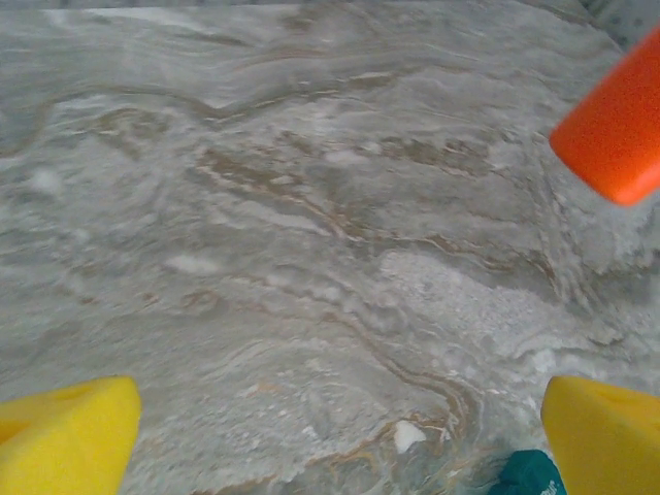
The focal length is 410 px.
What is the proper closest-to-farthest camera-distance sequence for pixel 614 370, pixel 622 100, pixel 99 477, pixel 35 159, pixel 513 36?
pixel 99 477, pixel 622 100, pixel 35 159, pixel 614 370, pixel 513 36

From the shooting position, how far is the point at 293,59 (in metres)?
0.384

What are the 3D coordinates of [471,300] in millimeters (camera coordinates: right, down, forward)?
(109, 42, 321)

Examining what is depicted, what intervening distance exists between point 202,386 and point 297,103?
24.7 centimetres

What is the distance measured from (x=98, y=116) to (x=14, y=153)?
60 mm

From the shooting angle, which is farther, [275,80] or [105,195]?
[275,80]

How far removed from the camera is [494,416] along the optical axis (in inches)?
11.16

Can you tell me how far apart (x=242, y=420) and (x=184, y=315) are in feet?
0.242

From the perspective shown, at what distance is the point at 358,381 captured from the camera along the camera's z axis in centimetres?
26.7

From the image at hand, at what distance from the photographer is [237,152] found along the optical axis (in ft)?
1.048

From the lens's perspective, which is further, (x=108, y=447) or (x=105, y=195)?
(x=105, y=195)

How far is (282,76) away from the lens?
1.214 feet

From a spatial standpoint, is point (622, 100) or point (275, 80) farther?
point (275, 80)

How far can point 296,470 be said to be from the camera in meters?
0.234

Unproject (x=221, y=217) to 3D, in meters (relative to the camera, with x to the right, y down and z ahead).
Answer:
(-0.082, -0.022, 0.291)

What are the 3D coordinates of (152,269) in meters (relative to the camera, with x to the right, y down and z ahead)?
(-0.118, 0.014, 0.261)

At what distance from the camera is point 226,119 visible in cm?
33.1

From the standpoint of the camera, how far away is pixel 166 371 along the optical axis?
237 millimetres

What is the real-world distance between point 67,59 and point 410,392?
1.179 ft

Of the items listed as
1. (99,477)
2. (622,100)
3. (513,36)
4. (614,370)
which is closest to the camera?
(99,477)

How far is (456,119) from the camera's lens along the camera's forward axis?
41.4cm

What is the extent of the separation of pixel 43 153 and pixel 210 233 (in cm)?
12.5

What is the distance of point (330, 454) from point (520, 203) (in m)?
0.284
